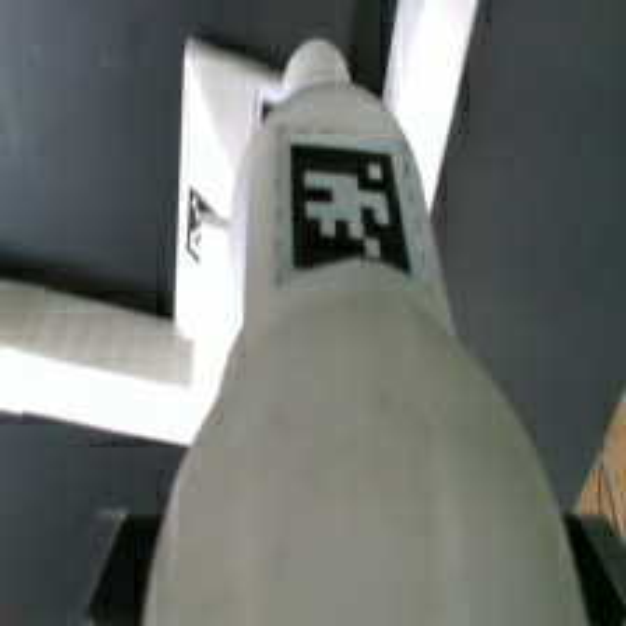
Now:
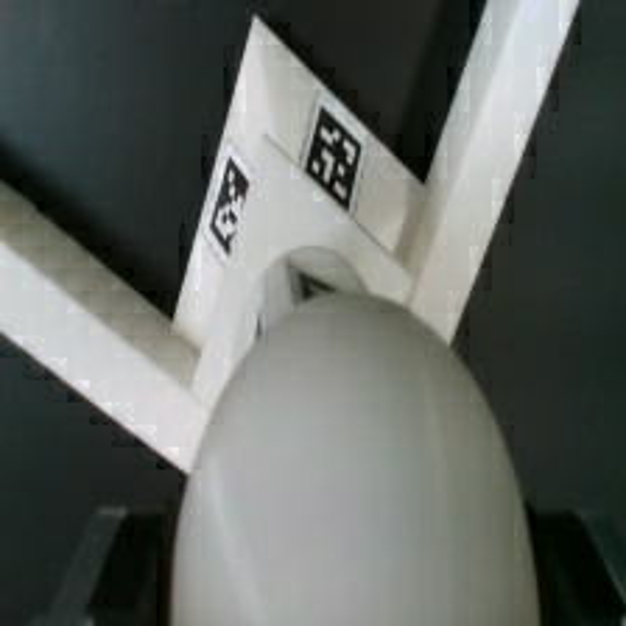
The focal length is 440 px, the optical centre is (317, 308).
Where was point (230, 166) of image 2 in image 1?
[192, 194]
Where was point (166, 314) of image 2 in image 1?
[166, 317]
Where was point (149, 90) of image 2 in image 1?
[111, 150]
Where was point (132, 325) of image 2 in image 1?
[142, 355]
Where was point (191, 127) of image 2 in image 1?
[153, 161]
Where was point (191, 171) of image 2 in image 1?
[162, 198]
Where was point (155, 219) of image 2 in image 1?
[142, 250]
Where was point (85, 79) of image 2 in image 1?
[56, 168]
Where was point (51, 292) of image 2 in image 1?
[72, 369]
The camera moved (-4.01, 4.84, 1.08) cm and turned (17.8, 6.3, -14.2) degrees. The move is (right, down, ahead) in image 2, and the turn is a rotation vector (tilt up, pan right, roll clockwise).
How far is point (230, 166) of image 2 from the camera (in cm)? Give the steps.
Same point in image 1: (192, 194)
Lens distortion: small, but non-square pixels can throw off triangulation
Estimated depth: about 18.0 cm
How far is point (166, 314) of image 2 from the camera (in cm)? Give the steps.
Same point in image 1: (166, 317)
Lens distortion: small
Corrected for the turn = (166, 317) rotated by (-17.8, -6.3, 14.2) degrees = (86, 413)
Disparity in y = 413 - 314 = 99 px
Pixels from centre = 413 - 308 = 105 px
Depth = (focal length * move down - pixels from centre * move ahead) / disparity = (440 * 4.84 - 105 * 1.08) / 99 = (2129.6 - 113.4) / 99 = 2016.2 / 99 = 20.4 cm
